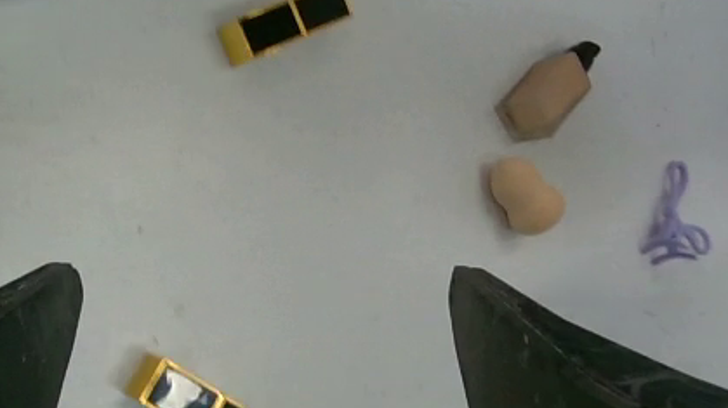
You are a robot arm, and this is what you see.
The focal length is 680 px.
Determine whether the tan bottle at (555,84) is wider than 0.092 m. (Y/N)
N
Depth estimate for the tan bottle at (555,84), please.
~468 mm
